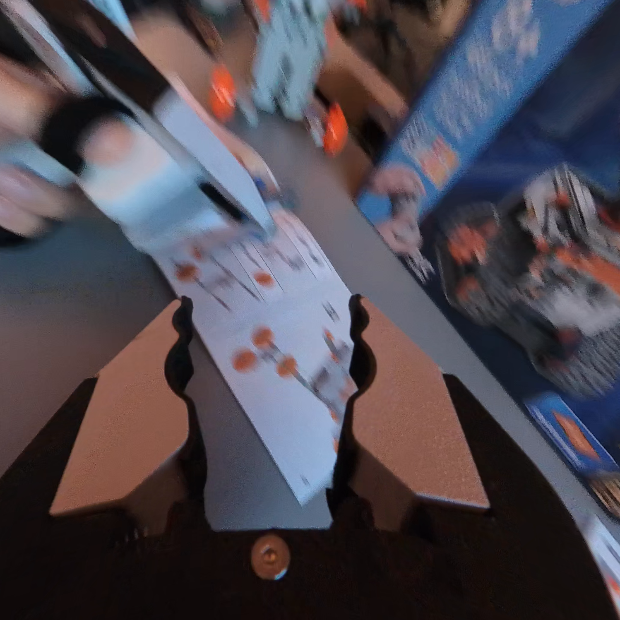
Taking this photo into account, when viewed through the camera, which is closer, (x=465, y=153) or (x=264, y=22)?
(x=465, y=153)

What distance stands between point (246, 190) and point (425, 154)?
17.5 centimetres

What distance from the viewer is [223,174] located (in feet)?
0.487

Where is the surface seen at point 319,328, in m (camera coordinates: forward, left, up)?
(0.237, -0.004, -0.013)

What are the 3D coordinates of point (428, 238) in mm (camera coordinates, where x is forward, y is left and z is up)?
(289, -94, 58)

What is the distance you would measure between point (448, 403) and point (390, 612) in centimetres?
4.9

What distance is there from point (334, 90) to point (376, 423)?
49.1 centimetres

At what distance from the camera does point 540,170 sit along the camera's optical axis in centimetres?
22.2

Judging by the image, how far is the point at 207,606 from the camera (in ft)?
0.138

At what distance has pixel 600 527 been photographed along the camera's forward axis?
242 millimetres

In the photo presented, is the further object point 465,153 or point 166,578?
point 465,153

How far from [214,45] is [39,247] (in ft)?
1.096

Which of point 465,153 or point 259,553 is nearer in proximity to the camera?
point 259,553

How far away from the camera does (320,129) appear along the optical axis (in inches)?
13.43

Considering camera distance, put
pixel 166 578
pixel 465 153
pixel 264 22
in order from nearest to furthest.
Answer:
pixel 166 578
pixel 465 153
pixel 264 22

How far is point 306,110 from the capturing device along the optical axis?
1.176 feet

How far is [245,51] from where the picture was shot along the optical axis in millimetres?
419

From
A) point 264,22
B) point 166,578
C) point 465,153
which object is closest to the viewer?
point 166,578

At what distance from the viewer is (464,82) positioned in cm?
23.7

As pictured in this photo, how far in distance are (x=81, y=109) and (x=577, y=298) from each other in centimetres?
28.3

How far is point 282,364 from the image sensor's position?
0.209m

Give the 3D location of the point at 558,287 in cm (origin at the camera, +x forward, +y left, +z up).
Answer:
(23.1, -15.5, 1.4)

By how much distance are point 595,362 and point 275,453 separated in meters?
0.207
